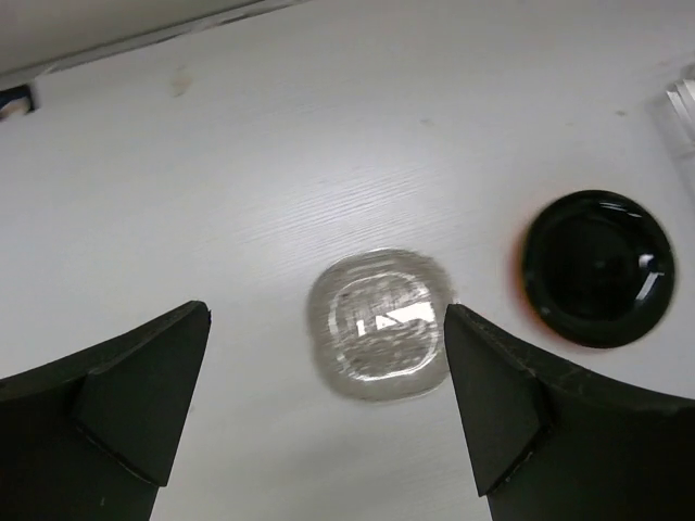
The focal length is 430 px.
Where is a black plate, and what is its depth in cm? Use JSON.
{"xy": [597, 259], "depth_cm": 40.8}
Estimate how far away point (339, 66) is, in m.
0.450
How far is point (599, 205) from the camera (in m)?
0.412
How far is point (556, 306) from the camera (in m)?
0.402
